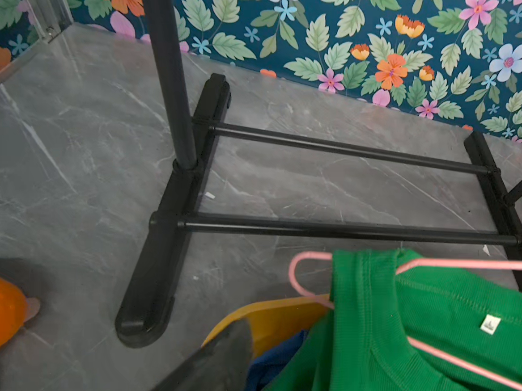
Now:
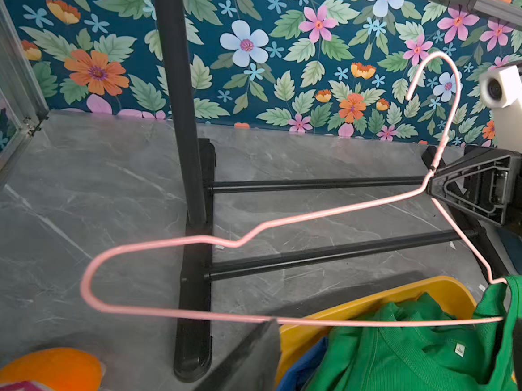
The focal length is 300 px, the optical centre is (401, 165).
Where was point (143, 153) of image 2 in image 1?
[154, 80]
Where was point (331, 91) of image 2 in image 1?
[370, 47]
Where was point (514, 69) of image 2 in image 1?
moved
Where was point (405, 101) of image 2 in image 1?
[454, 73]
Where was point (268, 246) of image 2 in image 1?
[265, 206]
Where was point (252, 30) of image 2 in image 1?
out of view
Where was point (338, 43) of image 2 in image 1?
out of view
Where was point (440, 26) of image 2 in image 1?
out of view
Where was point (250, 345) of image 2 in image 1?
on the gripper
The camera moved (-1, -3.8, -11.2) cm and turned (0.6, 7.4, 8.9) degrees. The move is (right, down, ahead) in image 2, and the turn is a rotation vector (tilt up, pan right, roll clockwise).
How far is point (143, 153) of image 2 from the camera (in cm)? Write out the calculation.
In image 1: (154, 80)
Lens distortion: small
With the camera's turn undone = (154, 80) rotated by (-0.6, -7.4, -8.9) degrees = (70, 120)
Parallax in x = 70 - 143 = -73 px
Pixels from centre = 70 - 401 = -331 px
Depth = (focal length * move right - pixels from centre * move ahead) / parallax = (300 * (-1) - (-331) * (-11.2)) / (-73) = (-300 - 3707.2) / (-73) = -4007.2 / (-73) = 54.9 cm
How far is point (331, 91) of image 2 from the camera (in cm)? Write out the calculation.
In image 1: (370, 47)
Lens distortion: small, but non-square pixels can throw off triangulation
Depth: about 72.1 cm
